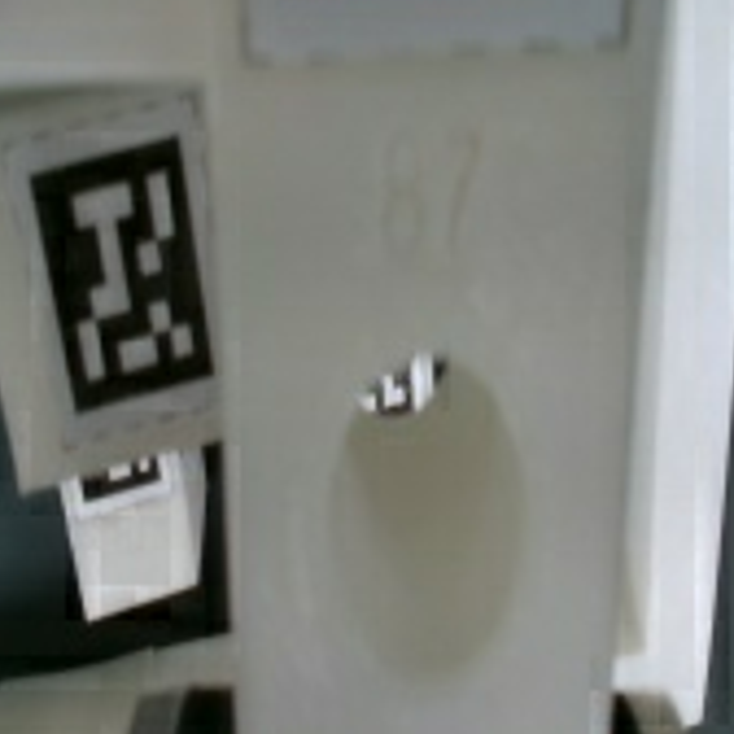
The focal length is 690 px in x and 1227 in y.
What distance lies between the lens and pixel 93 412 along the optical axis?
9.3 centimetres

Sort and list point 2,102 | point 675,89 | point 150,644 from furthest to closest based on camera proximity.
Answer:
point 150,644, point 675,89, point 2,102

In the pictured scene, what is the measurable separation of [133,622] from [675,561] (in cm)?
16.5

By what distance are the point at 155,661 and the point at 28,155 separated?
0.158m

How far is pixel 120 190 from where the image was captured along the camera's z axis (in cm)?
8.6

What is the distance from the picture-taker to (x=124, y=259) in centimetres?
8.8

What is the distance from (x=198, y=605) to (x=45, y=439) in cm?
13.6

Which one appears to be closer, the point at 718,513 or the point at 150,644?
the point at 718,513

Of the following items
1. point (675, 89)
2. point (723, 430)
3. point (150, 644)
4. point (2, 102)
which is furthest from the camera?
point (150, 644)

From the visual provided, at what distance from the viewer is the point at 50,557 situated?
21.7cm

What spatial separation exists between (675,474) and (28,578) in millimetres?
194

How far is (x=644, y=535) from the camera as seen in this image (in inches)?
7.76

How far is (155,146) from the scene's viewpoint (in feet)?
0.278

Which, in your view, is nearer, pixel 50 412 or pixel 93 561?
pixel 50 412

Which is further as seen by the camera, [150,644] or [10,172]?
[150,644]

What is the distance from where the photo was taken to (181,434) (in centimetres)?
9.4

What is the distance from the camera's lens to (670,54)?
0.538ft

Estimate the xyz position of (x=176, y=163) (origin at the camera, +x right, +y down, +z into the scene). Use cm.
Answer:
(-2.4, -1.4, 8.5)

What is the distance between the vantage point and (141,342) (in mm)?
91

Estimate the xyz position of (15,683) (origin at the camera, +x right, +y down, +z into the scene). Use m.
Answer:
(-0.114, 0.058, 0.223)

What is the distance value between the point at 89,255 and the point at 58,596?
0.155m

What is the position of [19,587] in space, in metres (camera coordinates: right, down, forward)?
(-0.111, 0.040, 0.218)

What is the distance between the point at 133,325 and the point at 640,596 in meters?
0.162
